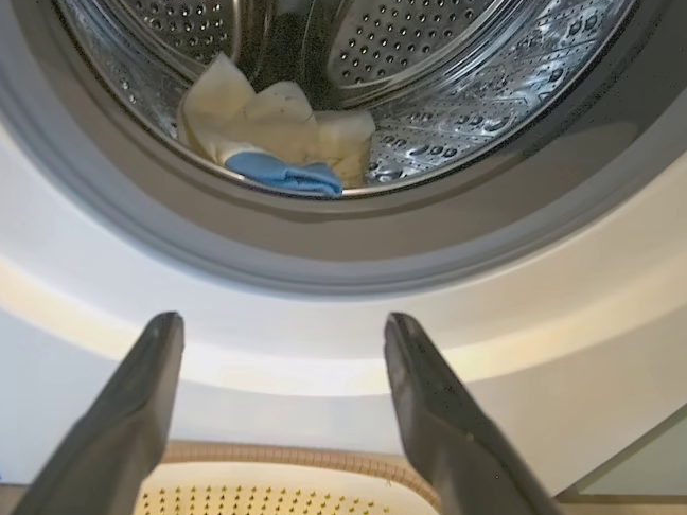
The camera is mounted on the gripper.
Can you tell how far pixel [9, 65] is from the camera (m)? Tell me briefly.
Somewhere near 0.20 m.
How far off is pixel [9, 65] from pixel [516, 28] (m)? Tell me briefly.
0.49 m
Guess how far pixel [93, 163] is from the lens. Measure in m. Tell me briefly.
It's about 0.24 m away.
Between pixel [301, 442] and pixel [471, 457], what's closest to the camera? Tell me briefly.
Pixel [471, 457] is nearer the lens.
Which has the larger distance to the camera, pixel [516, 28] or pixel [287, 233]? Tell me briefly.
Pixel [516, 28] is the farther one.
